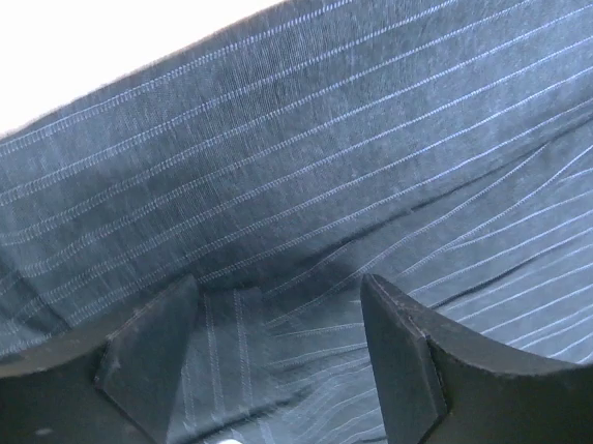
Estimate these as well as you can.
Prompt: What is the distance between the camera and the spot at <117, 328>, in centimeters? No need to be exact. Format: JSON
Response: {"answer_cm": 9}

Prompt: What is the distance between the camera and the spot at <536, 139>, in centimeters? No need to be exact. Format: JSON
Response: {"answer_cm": 16}

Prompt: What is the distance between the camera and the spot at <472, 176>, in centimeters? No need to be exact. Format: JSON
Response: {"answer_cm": 16}

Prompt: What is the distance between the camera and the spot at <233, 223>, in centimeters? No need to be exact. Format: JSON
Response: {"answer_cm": 14}

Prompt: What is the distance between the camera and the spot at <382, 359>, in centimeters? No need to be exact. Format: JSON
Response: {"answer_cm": 12}

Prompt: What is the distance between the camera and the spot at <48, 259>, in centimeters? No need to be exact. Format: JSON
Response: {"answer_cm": 13}

